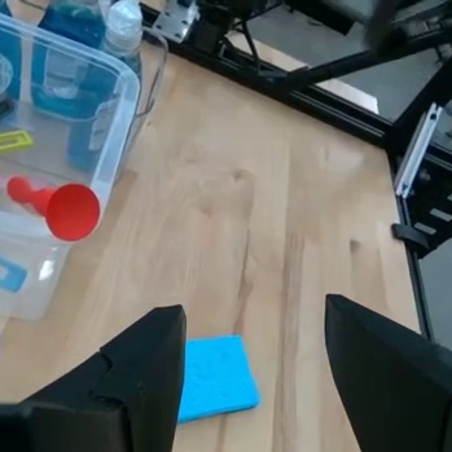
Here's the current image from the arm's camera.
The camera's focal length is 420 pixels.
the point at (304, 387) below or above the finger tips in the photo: below
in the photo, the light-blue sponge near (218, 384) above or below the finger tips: below
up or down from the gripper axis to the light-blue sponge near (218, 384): down
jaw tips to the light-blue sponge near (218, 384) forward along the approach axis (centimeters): 18.6
